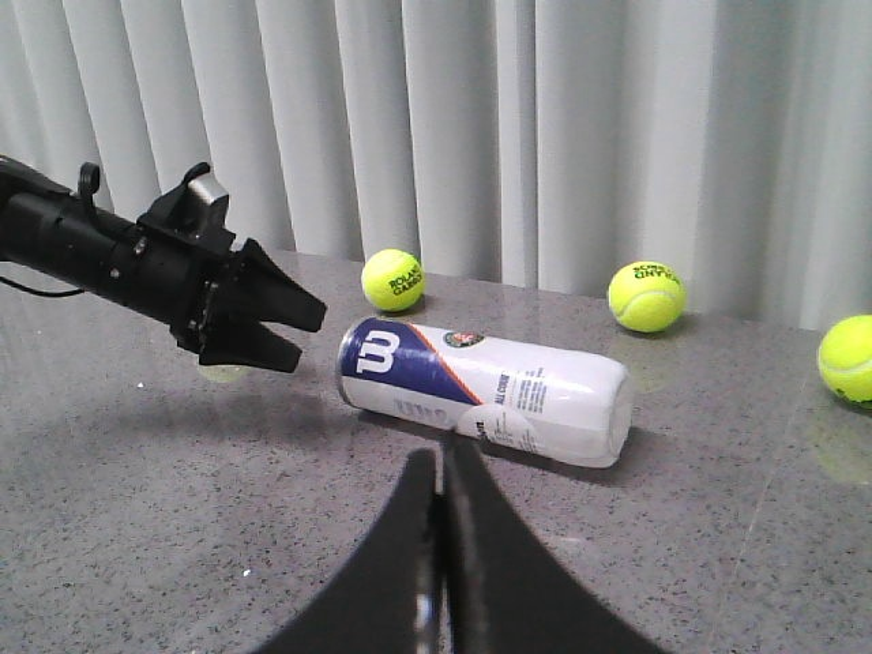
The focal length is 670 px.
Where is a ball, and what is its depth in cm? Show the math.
Pixel: (646, 292)
Endpoints: (608, 297), (684, 297)
Size in the image = 684 - 608 = 76 px
Physical size ≈ 6.6 cm
Distance from the camera = focal length * physical size / size in the image = 670 * 6.6 / 76 = 58.2 cm
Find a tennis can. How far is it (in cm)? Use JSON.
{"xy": [552, 402], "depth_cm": 42.4}
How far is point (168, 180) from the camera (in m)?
1.049
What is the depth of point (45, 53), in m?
1.077
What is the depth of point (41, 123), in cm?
115.0
